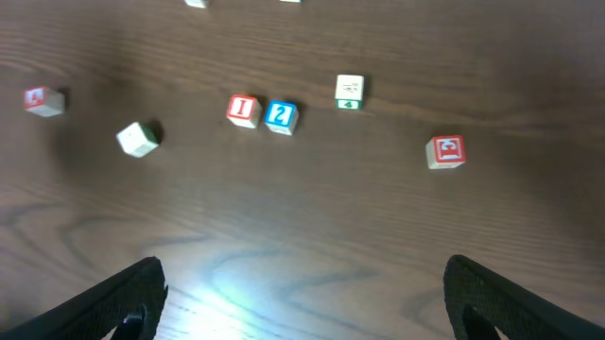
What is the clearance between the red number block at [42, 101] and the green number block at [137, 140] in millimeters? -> 129
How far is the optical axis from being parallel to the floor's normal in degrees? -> 14
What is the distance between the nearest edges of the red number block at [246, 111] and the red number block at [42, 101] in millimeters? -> 262
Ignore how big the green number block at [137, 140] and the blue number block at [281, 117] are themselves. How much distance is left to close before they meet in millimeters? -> 148
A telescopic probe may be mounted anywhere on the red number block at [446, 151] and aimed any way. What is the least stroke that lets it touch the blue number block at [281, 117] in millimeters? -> 152
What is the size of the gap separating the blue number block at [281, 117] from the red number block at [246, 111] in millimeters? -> 15
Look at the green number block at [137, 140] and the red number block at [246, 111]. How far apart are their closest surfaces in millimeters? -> 104
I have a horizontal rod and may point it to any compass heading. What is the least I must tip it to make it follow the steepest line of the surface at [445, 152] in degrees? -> 0
